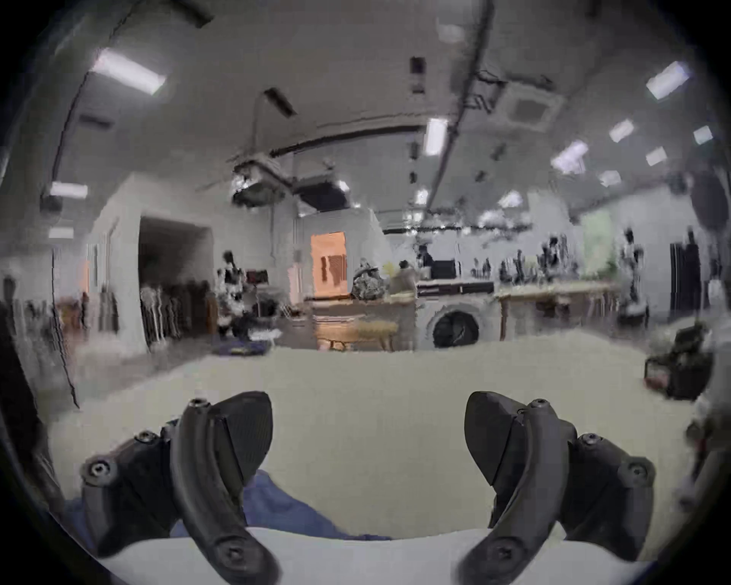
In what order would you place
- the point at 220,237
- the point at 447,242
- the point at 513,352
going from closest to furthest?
the point at 513,352
the point at 220,237
the point at 447,242

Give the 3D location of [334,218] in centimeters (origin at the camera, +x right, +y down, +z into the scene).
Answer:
(-98.2, -235.0, 656.1)

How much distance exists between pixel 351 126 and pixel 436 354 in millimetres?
5205

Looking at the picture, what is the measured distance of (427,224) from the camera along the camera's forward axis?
25.834 ft

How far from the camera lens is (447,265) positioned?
25.619ft

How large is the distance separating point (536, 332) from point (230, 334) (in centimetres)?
517.2

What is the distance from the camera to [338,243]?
666.9 centimetres

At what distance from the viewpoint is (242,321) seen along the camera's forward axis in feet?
10.918

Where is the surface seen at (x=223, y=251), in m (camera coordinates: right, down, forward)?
(-3.420, -1.006, 4.428)

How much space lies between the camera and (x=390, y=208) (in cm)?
815.0

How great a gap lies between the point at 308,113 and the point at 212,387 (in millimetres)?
6058

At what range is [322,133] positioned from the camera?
13.957 feet

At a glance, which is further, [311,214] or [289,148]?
[311,214]

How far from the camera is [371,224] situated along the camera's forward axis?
6591 millimetres

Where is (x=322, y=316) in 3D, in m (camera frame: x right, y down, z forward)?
(-0.353, 0.189, 1.739)

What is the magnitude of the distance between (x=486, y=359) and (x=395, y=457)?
0.601m

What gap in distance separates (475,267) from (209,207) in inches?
340.17

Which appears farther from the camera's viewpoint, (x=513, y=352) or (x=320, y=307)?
(x=320, y=307)

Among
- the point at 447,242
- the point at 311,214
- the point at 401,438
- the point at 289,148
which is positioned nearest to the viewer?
the point at 401,438

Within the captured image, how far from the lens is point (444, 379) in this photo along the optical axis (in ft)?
2.194

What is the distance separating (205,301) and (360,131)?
186.15 inches

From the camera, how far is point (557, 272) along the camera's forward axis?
3112mm

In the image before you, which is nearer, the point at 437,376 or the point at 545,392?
the point at 545,392
